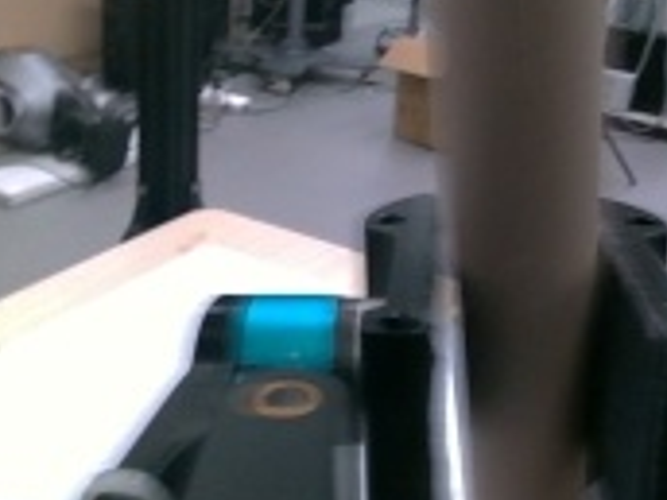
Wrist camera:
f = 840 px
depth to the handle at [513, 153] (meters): 0.08
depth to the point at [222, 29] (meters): 3.68
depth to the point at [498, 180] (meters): 0.08
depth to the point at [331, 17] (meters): 4.03
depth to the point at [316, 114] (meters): 3.37
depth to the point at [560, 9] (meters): 0.07
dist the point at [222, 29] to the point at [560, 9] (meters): 3.76
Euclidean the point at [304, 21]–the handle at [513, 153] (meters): 4.00
